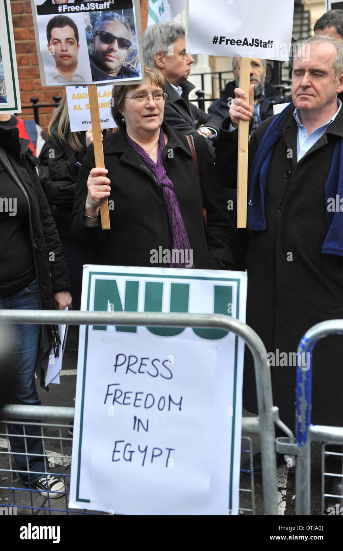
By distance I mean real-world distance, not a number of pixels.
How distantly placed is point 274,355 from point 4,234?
1.52 meters

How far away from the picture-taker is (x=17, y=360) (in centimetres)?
281

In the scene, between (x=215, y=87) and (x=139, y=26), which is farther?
(x=215, y=87)

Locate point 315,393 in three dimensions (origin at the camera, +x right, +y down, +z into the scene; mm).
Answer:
(719, 588, 2658)

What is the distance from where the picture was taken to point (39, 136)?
14.9ft

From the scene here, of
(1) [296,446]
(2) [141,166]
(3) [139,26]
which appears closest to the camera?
(1) [296,446]

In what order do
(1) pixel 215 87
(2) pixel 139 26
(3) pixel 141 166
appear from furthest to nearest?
(1) pixel 215 87, (3) pixel 141 166, (2) pixel 139 26

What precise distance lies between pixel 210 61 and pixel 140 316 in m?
10.5

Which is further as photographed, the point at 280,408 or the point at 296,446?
the point at 280,408

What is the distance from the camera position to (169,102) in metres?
3.46

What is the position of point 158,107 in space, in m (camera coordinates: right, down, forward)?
(-0.06, -0.82, 2.59)

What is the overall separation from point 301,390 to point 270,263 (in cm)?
122

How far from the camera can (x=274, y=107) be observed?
3430mm

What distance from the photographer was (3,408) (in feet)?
5.82

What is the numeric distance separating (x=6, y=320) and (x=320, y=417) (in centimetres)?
172

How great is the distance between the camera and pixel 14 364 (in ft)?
6.38

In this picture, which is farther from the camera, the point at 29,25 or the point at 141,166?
the point at 29,25

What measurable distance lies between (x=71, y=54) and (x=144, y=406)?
4.78 ft

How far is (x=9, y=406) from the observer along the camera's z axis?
5.85ft

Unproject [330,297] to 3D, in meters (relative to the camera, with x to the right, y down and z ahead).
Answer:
(0.77, 0.11, 2.59)

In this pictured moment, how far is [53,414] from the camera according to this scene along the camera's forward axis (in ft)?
5.83

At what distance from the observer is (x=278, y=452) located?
160 cm

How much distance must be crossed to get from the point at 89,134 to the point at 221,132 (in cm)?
120
